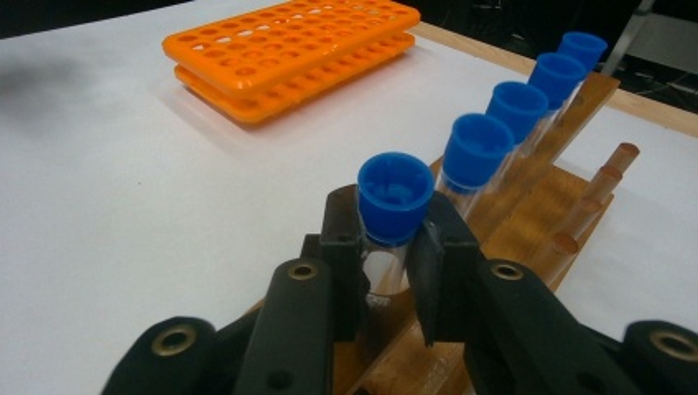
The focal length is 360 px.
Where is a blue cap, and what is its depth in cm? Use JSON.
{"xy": [395, 178], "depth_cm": 8.3}
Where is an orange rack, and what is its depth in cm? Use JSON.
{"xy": [260, 60], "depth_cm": 29.7}
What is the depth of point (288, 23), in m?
0.35
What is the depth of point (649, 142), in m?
0.31
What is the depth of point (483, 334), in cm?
6.9
